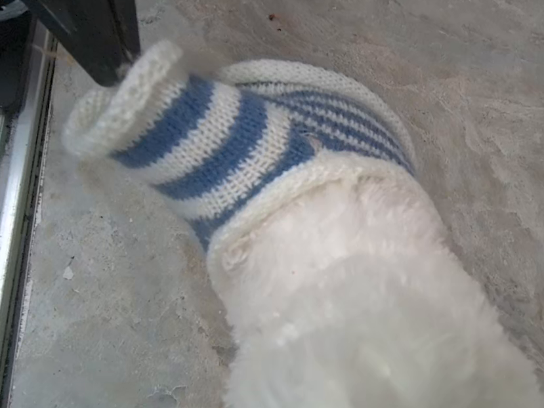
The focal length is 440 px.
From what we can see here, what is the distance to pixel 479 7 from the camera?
1.812 feet

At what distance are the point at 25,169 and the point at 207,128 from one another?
11.95 inches

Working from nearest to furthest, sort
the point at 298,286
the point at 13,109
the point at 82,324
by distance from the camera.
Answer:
the point at 298,286 < the point at 82,324 < the point at 13,109

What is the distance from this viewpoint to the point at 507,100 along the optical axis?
512mm

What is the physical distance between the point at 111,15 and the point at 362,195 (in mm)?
86

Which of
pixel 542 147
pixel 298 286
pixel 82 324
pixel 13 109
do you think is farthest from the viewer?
pixel 542 147

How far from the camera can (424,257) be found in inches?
4.70

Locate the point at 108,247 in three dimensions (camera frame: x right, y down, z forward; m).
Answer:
(-0.118, 0.032, 0.384)

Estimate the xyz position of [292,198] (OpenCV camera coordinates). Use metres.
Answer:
(0.007, -0.001, 0.135)

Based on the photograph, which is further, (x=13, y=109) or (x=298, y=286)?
(x=13, y=109)

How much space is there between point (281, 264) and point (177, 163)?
0.040 meters

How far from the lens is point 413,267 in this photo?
11.5 centimetres

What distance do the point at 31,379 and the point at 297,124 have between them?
29.5cm

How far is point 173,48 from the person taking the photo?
0.129 meters

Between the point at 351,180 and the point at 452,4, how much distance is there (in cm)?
51.7

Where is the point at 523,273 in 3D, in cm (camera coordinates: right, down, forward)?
(27.8, 7.4, 43.8)

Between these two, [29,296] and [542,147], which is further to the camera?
[542,147]

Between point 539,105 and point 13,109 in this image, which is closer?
point 13,109

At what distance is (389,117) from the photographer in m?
0.180

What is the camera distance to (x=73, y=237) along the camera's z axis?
38.3 centimetres

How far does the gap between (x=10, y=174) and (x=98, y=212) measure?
0.206 ft

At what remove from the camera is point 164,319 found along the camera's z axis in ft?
1.223

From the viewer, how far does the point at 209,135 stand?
0.443 feet
